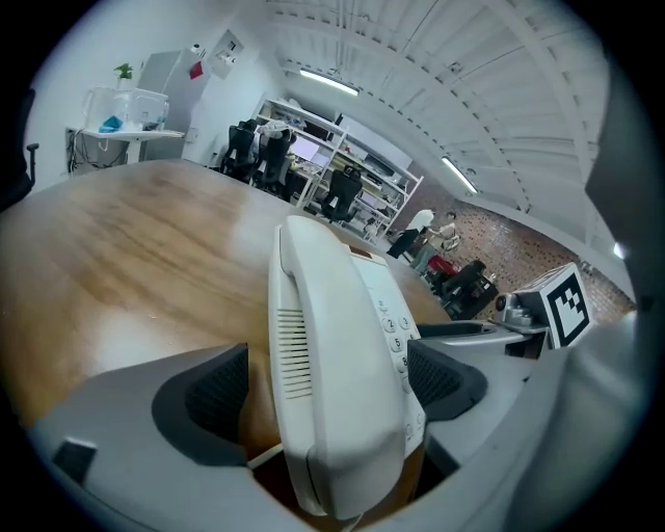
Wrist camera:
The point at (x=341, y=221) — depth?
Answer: Depth: 276.9 centimetres.
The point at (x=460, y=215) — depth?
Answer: Depth: 334.6 centimetres.
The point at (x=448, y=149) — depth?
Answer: Depth: 246.1 centimetres.
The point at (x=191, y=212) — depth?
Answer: Depth: 19.5 centimetres.
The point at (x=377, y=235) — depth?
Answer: Depth: 373.8 centimetres.
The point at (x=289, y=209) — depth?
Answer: Depth: 42.9 centimetres.
